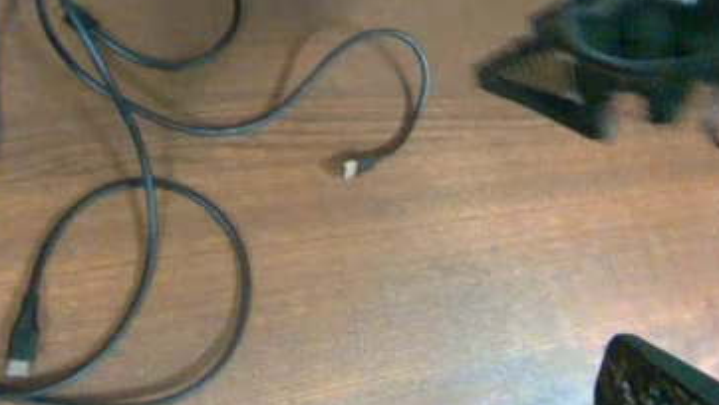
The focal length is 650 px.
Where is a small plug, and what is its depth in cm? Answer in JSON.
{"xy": [24, 336], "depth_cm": 37.1}
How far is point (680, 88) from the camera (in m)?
0.315
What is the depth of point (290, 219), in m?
0.465
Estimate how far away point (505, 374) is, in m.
0.484
